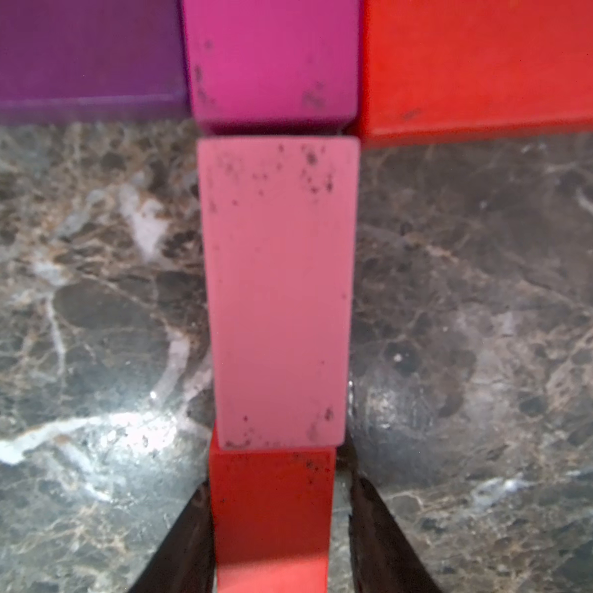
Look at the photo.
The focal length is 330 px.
In the wrist view, how should the gripper be shifted to sit in line with the small red rectangular block seen at (271,488)?
0.003 metres to the left, 0.016 metres up
Distance, please: fingertips to the pale pink block seen at (277,184).
(A) 0.079 metres (B) 0.038 metres
A
At what distance from the camera does the small red rectangular block seen at (271,488) appear?
(A) 0.079 metres (B) 0.132 metres (C) 0.048 metres
A
